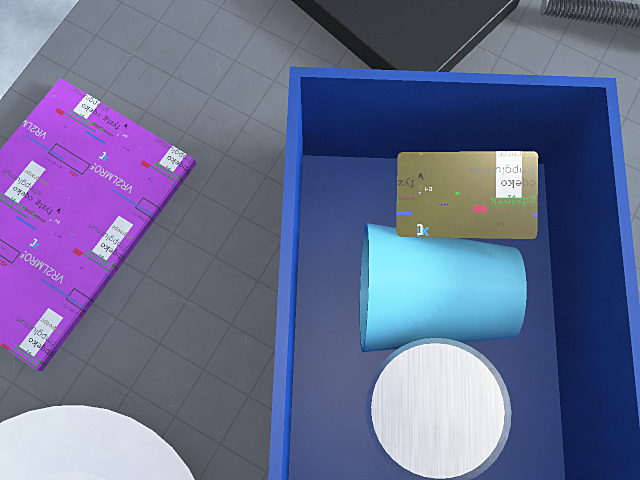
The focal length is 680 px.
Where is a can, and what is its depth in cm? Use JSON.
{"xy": [438, 410], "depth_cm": 40.0}
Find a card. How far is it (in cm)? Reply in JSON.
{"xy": [467, 194], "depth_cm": 42.7}
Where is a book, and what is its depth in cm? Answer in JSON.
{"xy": [73, 213], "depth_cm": 50.6}
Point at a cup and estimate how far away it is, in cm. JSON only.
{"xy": [437, 290], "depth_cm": 41.9}
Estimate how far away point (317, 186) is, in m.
0.52
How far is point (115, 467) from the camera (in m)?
0.46
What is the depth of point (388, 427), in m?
0.40
